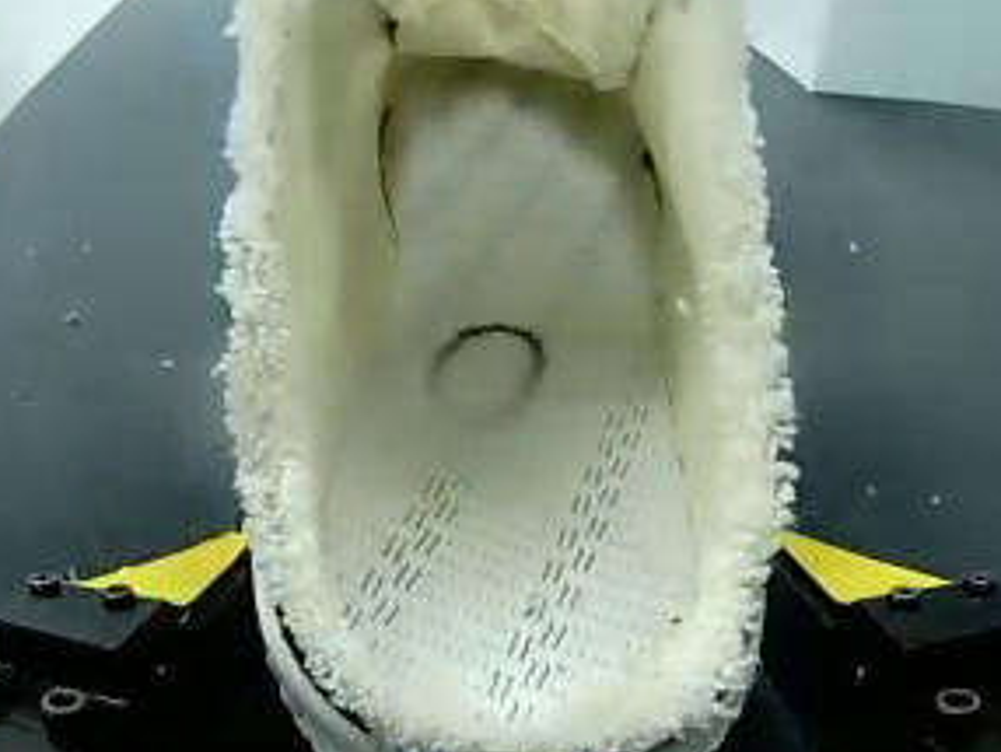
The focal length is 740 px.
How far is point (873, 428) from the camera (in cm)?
15.7
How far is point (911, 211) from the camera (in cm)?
24.6
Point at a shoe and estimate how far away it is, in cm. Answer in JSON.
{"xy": [558, 134], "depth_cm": 15.5}
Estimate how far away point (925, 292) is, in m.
0.205
